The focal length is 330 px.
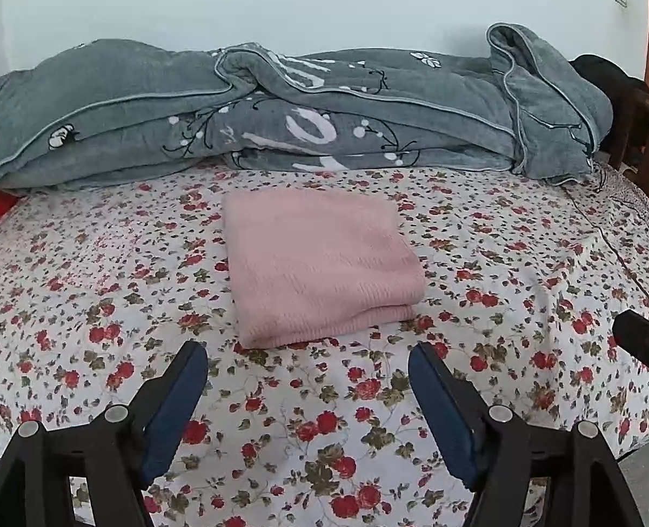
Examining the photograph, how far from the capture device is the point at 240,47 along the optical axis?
0.562 meters

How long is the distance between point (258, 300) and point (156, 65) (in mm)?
569

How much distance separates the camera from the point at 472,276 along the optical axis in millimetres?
372

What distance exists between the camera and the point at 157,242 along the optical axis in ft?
1.423

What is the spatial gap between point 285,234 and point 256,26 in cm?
68.8

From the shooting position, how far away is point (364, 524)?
0.208m

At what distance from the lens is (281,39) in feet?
2.403

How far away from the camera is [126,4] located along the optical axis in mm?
585

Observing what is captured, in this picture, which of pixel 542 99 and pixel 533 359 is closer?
pixel 533 359

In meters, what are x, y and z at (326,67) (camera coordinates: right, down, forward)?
(0.009, -0.440, 0.656)

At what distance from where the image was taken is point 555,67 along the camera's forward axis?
52.4 centimetres

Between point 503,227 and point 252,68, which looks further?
point 252,68

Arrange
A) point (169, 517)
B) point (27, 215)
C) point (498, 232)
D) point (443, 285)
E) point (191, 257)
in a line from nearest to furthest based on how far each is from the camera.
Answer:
point (169, 517)
point (443, 285)
point (191, 257)
point (498, 232)
point (27, 215)

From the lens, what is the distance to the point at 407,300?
30.5 cm

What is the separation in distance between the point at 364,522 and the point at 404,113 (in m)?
0.630

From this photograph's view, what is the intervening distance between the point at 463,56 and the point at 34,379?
116.7 centimetres

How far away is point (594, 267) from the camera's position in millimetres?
384

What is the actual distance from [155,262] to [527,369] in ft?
1.495

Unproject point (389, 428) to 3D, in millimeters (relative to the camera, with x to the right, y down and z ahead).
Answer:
(55, 136, 248)

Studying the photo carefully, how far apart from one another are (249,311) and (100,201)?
47.7 centimetres

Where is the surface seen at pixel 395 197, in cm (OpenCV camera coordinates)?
(12.1, -11.1, 54.6)

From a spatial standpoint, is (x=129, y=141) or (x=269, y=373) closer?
(x=269, y=373)

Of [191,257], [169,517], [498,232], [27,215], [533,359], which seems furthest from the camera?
[27,215]
